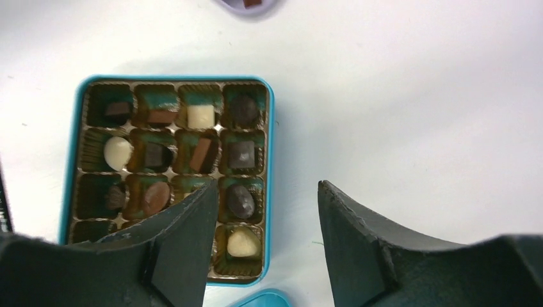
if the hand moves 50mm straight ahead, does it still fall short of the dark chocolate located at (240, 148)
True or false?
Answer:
True
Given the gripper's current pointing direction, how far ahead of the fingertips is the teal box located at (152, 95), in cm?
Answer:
13.5cm
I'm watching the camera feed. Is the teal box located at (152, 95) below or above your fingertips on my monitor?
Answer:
Above
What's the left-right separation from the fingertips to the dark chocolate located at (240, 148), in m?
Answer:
0.026m left
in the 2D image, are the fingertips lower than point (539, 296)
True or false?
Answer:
False
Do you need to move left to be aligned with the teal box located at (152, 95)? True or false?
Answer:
True
